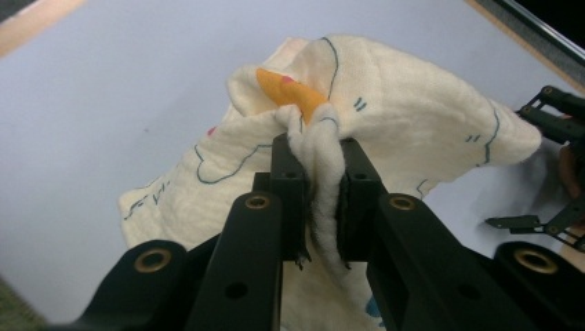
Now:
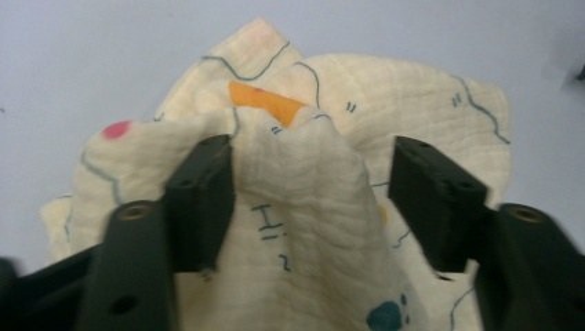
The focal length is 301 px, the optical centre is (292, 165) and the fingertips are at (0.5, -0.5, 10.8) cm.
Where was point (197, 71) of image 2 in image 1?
[262, 114]
